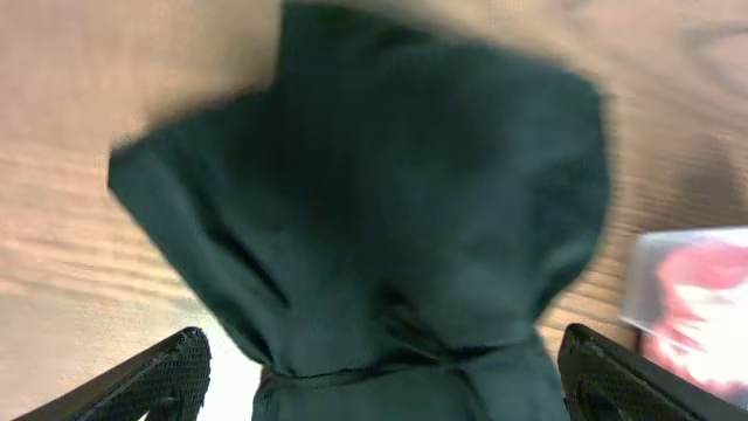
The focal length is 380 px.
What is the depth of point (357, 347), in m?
0.200
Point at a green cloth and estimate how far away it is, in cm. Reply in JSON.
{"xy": [367, 205], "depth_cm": 20.2}
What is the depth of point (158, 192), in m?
0.180
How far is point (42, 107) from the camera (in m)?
0.217
